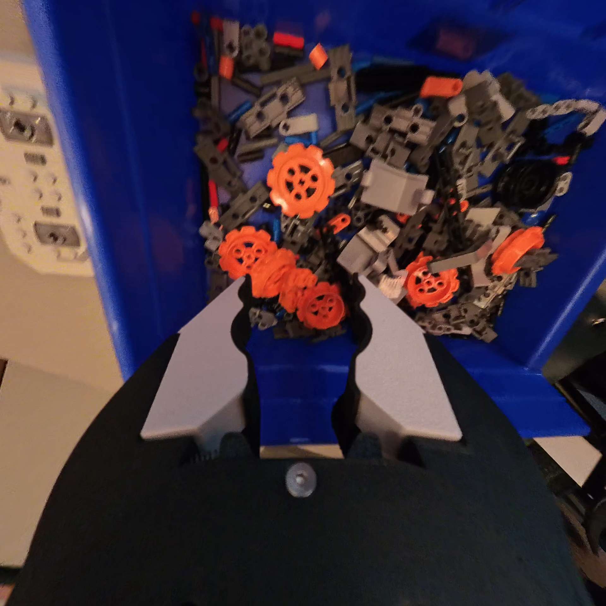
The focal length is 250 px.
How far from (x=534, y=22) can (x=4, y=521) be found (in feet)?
4.356

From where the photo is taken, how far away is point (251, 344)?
201 mm

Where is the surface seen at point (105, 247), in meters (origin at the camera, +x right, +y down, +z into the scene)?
(-0.065, -0.018, 0.083)

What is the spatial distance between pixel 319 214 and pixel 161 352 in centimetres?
13.3

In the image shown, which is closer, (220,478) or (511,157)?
(220,478)

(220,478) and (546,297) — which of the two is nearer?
(220,478)

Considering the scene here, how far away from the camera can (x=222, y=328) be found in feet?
0.306

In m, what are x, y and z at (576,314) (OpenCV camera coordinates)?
(0.205, 0.008, 0.190)

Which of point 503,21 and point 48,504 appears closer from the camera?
point 48,504

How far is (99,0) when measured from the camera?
72 millimetres

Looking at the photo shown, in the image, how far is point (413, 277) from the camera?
0.200 meters

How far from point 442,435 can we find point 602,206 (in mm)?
220

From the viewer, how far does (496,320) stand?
23.6 cm

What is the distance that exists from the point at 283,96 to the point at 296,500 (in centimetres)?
18.4

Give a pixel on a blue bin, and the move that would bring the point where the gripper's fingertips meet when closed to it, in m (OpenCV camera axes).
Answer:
(147,164), offset (-0.062, -0.040, -0.049)

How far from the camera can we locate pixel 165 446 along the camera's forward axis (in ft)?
0.192

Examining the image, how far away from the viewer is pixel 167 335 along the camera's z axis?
0.130m

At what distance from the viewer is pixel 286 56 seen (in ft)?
0.454
